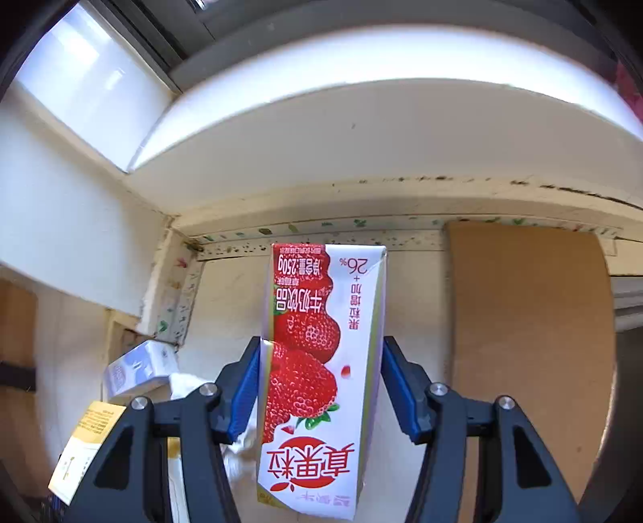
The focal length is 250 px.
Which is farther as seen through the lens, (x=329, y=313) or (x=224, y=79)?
(x=224, y=79)

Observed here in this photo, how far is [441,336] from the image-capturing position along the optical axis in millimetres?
151

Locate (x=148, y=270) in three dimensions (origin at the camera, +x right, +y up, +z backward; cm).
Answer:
(-16.0, 0.5, -18.7)

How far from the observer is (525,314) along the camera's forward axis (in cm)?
12.6

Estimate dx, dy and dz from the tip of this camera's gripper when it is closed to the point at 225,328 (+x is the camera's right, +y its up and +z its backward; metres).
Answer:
(-0.088, -0.010, -0.076)

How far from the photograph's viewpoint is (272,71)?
131 mm

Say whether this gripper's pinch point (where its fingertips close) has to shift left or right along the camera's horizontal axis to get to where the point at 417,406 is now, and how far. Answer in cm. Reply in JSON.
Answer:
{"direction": "right", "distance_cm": 3.1}

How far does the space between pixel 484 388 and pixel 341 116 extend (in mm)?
186

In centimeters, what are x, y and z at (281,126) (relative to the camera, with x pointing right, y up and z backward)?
(-2.4, 8.8, -12.4)

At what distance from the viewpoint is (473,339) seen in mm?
135

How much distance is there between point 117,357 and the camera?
0.655 feet

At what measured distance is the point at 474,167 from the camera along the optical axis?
130 mm

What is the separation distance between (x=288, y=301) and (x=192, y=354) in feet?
0.555

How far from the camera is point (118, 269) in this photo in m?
0.155

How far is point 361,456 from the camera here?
84mm

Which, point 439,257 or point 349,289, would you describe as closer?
point 349,289

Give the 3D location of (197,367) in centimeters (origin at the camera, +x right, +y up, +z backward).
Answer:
(-11.9, -8.6, -20.1)

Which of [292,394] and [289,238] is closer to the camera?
[292,394]

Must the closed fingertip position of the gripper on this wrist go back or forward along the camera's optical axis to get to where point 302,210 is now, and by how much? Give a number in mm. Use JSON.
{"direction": "forward", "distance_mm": 57}

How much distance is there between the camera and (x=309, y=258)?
10.1cm

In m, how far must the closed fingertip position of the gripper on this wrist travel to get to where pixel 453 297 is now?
0.094

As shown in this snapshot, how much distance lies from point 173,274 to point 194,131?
0.437ft

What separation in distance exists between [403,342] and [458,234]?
0.087 metres

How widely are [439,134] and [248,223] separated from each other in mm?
168

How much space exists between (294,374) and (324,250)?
5.2 cm
